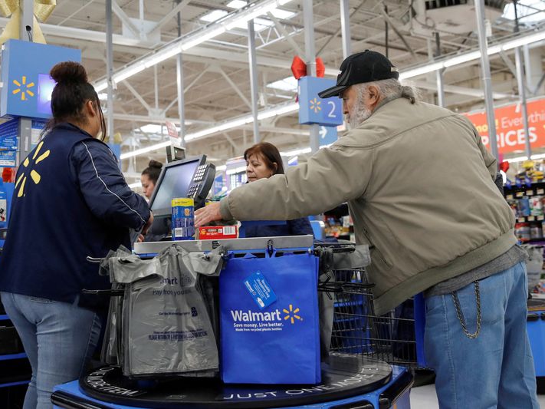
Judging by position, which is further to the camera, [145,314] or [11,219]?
[11,219]

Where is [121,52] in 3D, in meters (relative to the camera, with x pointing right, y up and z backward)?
(-3.86, 3.88, -15.77)

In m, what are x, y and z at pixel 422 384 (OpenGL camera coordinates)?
(1.23, -1.47, -5.10)

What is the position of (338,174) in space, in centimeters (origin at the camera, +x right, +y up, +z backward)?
(21, 10, -198)

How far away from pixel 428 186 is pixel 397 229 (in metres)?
0.17

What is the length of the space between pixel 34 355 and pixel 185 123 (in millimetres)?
17090

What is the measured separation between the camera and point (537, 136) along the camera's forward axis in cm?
1310

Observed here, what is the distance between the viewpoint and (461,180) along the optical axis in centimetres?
199

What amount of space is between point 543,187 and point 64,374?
21.4 ft

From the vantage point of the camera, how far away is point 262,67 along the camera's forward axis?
1606 centimetres

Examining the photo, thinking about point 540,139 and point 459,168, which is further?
point 540,139

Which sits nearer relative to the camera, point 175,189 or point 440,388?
point 440,388

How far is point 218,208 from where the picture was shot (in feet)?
6.85

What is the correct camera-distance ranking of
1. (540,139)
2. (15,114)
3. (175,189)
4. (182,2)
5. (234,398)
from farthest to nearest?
(540,139) → (182,2) → (15,114) → (175,189) → (234,398)

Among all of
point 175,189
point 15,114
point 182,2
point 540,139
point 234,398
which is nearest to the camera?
point 234,398

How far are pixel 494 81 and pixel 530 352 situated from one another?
1868cm

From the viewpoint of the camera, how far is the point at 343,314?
2289 millimetres

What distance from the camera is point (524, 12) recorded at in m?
14.4

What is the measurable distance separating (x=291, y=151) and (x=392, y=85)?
19.8 meters

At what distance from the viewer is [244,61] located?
13.3 m

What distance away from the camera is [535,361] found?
4807 mm

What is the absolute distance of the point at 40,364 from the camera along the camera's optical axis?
7.06 ft

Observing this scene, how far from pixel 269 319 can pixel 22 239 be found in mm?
981
